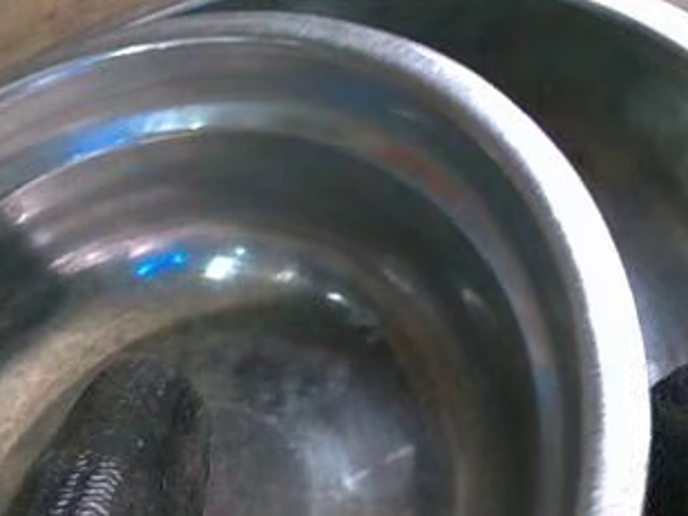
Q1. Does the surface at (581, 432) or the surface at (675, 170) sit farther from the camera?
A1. I think the surface at (675, 170).

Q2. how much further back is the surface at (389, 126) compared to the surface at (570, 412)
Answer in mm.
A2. Roughly 41 mm farther from the camera.

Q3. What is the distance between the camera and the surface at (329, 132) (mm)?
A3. I'd say 144 mm.

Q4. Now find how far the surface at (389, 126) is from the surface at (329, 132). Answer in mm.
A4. Around 12 mm, point to point.

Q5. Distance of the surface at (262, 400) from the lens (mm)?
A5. Around 151 mm.

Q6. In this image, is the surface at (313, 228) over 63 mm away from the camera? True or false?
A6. true

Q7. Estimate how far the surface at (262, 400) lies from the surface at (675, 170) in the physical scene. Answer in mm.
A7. About 75 mm, straight-line.

